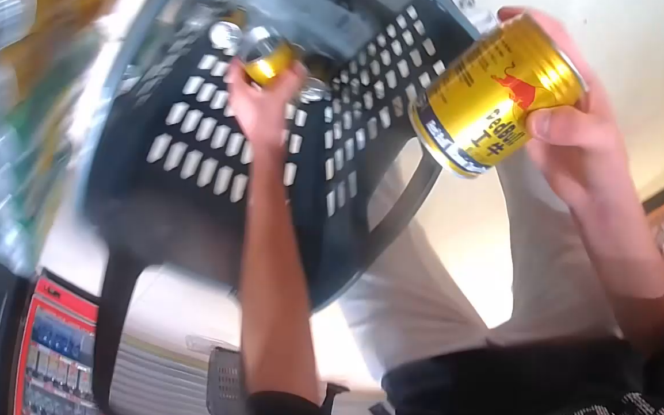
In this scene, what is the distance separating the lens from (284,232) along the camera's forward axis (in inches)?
15.84

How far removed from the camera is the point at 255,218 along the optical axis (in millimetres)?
396

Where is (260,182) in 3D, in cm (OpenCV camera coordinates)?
(-8.4, -2.9, 41.1)

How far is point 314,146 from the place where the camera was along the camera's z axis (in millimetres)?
706

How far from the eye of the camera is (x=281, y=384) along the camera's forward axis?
1.048ft

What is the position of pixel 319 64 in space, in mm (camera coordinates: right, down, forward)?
(-40, -339, 803)

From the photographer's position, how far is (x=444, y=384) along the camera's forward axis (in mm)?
426

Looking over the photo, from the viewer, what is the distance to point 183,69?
1.877 feet

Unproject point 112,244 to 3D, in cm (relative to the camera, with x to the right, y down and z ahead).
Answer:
(-29.7, 5.2, 40.7)

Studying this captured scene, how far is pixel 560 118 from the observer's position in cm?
14.1

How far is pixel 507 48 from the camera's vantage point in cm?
14.6

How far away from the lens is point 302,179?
66.7 cm

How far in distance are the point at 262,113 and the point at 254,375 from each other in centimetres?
29.1
